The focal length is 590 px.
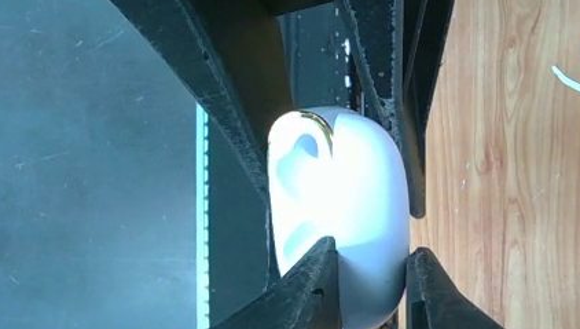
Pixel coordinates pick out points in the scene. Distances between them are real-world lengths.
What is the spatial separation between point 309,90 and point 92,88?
208mm

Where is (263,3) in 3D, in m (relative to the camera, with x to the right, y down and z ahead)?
(-0.008, -0.053, 0.200)

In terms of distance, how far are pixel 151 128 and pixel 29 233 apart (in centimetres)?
16.9

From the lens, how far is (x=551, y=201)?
0.314m

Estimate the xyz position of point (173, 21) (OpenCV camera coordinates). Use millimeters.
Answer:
(-29, -37, 161)

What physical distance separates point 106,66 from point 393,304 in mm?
421

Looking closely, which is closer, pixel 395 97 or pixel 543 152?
pixel 395 97

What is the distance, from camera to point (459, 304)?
9.8 cm

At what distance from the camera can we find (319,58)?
405 millimetres

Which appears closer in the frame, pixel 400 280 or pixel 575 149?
pixel 400 280

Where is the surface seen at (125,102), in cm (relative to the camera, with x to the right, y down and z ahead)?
(-12.7, -4.9, 50.2)

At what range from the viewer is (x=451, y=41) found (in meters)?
0.352

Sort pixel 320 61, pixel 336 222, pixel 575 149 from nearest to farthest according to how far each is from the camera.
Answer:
pixel 336 222
pixel 575 149
pixel 320 61

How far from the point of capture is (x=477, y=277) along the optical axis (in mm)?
337

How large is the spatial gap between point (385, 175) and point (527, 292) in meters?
0.221

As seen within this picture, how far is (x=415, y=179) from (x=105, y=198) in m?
0.391

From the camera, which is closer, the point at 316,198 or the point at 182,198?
the point at 316,198

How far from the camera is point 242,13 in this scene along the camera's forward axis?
0.608ft

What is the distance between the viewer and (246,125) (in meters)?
0.172

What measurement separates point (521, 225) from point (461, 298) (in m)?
0.248

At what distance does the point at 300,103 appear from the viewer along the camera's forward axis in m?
0.413

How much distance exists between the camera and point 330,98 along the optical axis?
399 mm

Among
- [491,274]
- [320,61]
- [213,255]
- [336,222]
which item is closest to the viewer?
[336,222]
